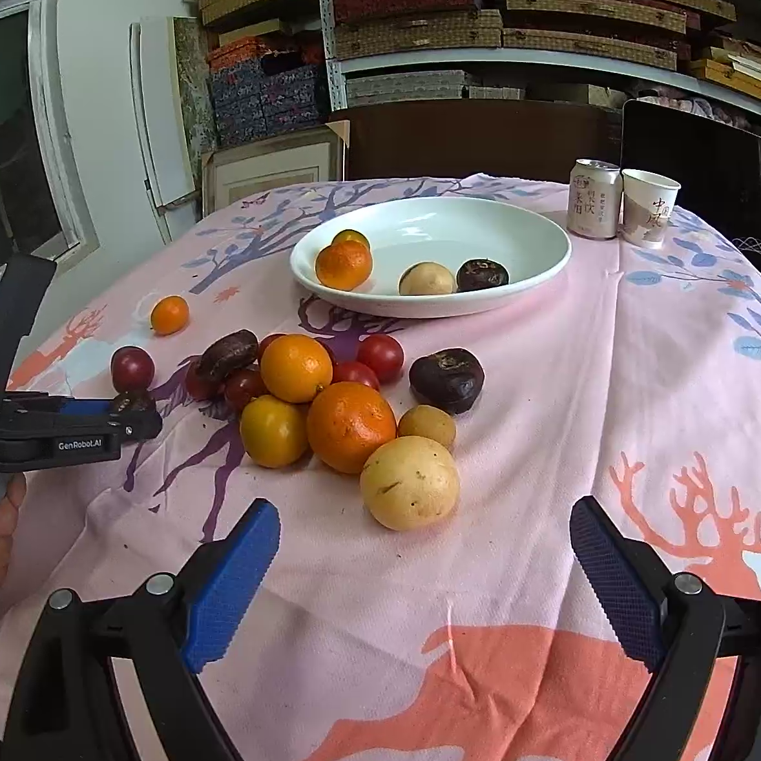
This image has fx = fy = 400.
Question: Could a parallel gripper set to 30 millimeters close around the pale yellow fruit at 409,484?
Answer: no

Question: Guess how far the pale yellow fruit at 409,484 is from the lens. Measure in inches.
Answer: Depth: 6.2 inches.

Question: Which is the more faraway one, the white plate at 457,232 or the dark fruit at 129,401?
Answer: The white plate is further.

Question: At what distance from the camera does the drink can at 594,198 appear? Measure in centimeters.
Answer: About 38.5 centimeters from the camera.

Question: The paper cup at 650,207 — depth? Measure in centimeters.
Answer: Depth: 35.9 centimeters.

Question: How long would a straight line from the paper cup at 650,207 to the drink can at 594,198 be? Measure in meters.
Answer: roughly 0.067 meters

